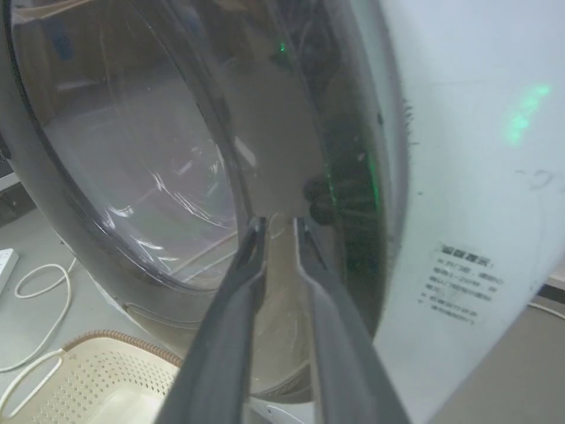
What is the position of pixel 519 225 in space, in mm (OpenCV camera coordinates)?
(97, 6, 118)

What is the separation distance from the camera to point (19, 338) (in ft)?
2.025

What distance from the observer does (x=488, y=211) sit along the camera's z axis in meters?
0.121

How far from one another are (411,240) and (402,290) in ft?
0.118

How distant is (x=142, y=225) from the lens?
1.169 ft

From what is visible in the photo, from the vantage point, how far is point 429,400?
21.0 cm

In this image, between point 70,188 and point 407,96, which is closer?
point 407,96

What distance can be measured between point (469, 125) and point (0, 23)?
38.7 centimetres

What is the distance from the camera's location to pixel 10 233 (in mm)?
925

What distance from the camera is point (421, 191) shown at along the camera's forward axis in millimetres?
132

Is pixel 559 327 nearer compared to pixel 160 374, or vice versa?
pixel 160 374

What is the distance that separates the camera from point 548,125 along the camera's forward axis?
0.318ft

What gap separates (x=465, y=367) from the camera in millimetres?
175

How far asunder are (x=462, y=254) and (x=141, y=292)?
33.6 cm

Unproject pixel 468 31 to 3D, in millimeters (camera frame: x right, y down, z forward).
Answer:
(63, -61, 95)

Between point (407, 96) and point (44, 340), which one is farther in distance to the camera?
point (44, 340)

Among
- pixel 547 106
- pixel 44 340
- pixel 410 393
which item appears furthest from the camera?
pixel 44 340

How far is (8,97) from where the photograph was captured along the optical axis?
0.285 meters

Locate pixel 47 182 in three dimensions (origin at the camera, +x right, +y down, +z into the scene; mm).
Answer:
(-295, -37, 342)

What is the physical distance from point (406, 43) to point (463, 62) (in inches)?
0.83

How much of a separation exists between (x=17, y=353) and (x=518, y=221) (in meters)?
0.887

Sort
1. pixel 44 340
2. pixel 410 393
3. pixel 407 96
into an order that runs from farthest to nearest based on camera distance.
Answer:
pixel 44 340 → pixel 410 393 → pixel 407 96

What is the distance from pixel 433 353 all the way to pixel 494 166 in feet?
0.421
